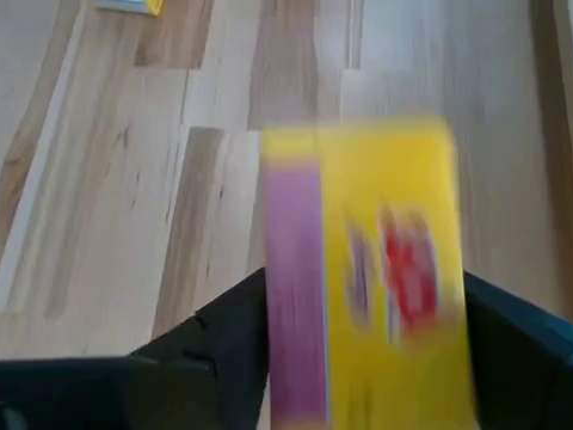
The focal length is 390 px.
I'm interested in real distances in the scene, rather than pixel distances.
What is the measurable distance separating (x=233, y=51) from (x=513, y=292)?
220 mm

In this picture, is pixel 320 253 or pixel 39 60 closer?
pixel 320 253

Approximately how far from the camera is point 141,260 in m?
0.218

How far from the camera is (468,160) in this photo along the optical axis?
0.218m

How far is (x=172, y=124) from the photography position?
0.240 m

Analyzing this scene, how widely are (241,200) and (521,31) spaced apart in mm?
213

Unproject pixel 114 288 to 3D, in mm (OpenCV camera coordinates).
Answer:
(-91, 39, 215)

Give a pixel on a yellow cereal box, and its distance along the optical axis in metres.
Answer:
(362, 263), 0.079 metres

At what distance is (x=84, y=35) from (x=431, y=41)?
0.742 feet

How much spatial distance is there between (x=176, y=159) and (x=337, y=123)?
0.319ft

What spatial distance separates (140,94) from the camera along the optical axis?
0.813ft

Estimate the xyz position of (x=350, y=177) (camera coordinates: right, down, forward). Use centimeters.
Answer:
(1.4, -0.8, 8.4)

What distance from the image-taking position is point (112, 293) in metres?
0.214

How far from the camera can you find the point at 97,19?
26.7 cm

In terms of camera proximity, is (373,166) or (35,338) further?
(35,338)

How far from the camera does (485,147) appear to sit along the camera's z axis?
220mm

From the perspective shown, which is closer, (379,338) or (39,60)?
(379,338)

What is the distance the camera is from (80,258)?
0.221 m
